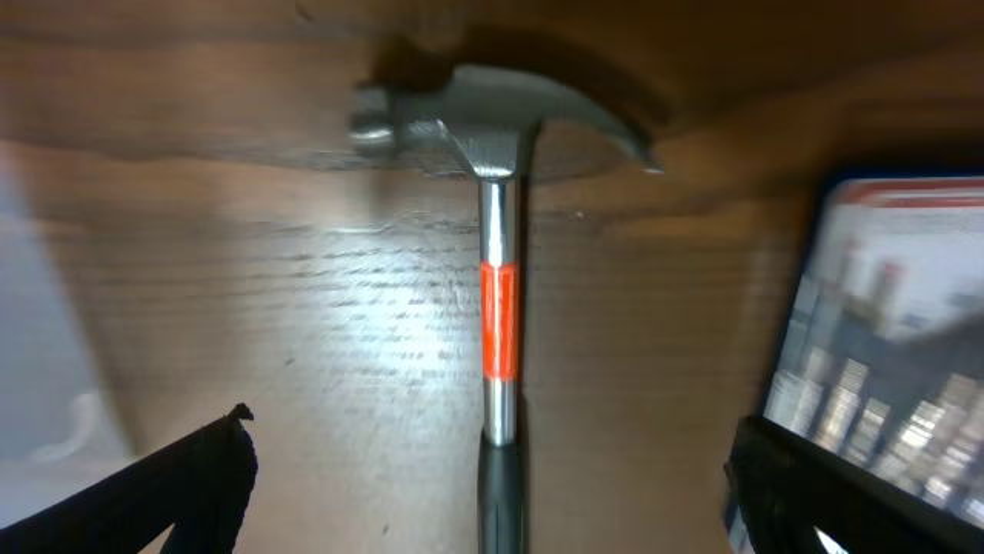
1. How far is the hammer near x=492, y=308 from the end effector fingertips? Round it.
4 centimeters.
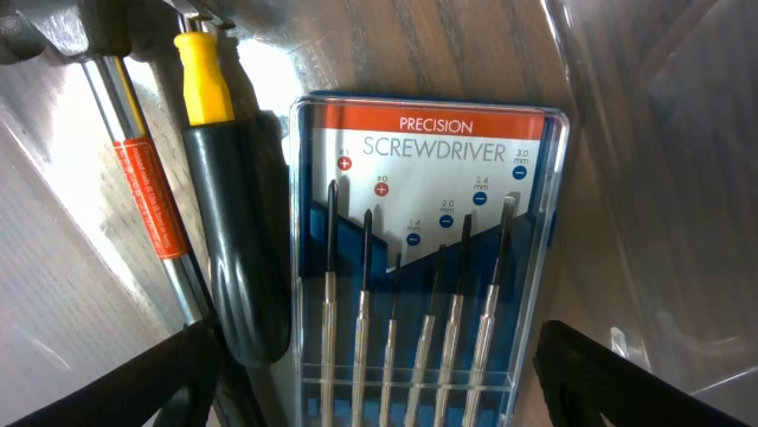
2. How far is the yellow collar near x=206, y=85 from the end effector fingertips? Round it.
8 centimeters.
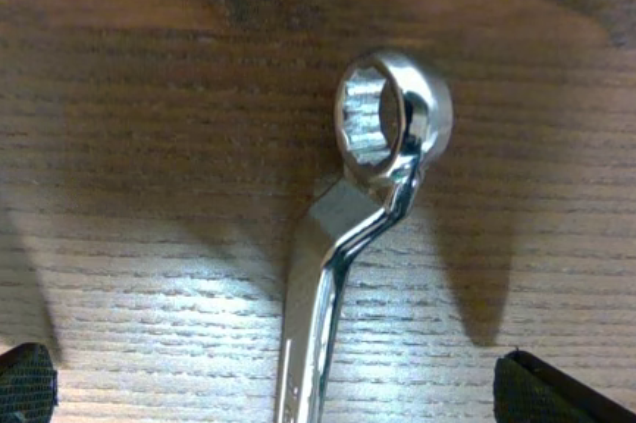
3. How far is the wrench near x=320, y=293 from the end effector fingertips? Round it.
2 centimeters.
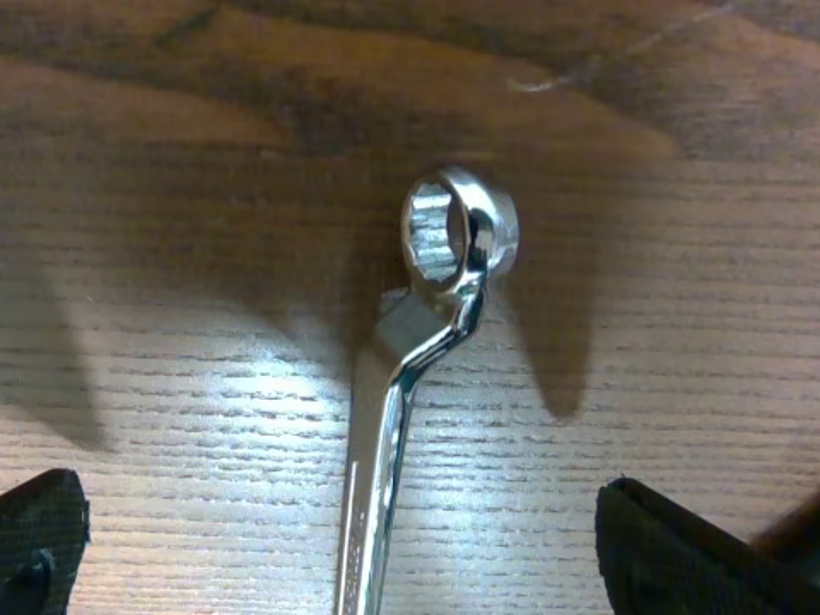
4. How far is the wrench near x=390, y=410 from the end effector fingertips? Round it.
2 centimeters.
